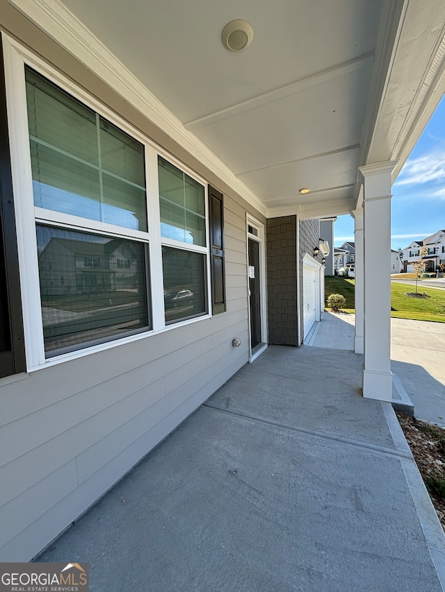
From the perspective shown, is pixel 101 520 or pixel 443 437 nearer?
pixel 101 520

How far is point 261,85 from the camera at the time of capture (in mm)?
1815

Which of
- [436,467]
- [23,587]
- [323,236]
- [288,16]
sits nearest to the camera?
[23,587]

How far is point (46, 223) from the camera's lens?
4.31 ft

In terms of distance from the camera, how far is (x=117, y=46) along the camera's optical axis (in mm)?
1512

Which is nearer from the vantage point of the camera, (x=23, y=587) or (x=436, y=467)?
(x=23, y=587)

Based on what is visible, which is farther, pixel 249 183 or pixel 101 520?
pixel 249 183

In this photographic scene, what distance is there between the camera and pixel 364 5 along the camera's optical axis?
1.28 meters

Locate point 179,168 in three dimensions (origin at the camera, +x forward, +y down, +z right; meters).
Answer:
(2.40, -1.32, -0.45)

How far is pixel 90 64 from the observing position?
4.90 ft

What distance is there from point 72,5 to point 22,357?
1.92 meters

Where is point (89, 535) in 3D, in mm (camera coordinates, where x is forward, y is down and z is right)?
(1331, 1375, -763)

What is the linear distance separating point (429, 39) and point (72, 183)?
7.15 feet

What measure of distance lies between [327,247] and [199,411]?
939 centimetres

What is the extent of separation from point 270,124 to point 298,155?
0.74m

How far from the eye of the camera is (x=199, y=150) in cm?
264

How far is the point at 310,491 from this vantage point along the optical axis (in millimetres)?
1583

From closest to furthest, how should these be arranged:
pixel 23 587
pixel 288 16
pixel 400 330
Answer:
pixel 23 587 → pixel 288 16 → pixel 400 330

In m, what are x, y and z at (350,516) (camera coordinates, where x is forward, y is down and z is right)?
(1.41, 1.34, 0.78)

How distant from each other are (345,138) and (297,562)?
346cm

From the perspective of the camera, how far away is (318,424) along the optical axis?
90.7 inches

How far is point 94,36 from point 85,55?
4.8 inches

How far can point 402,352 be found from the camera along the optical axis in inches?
186
